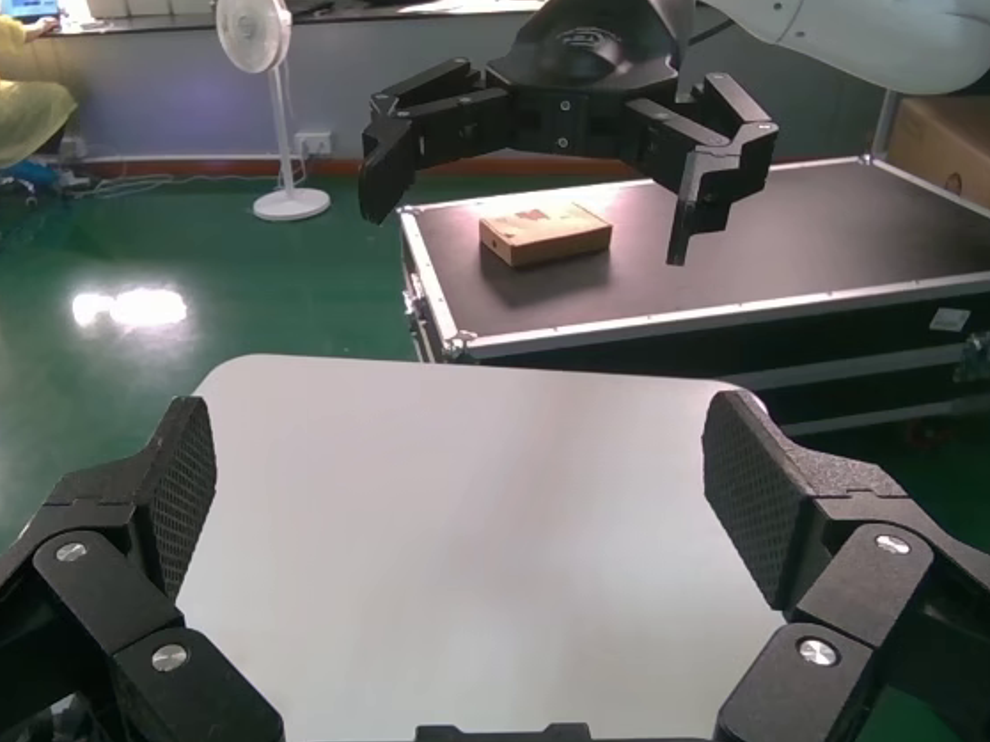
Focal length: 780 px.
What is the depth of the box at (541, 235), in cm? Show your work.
Physical span ≈ 28.0 cm
Edges: (484, 244), (608, 225)
Span in pixels = √((608 − 484)² + (244 − 225)²) = 125 px
Depth = focal length × physical span / span in pixels = 780 × 28.0 / 125 = 174.7 cm
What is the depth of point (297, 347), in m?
2.457
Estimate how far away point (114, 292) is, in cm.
276.5
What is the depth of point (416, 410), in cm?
76.9
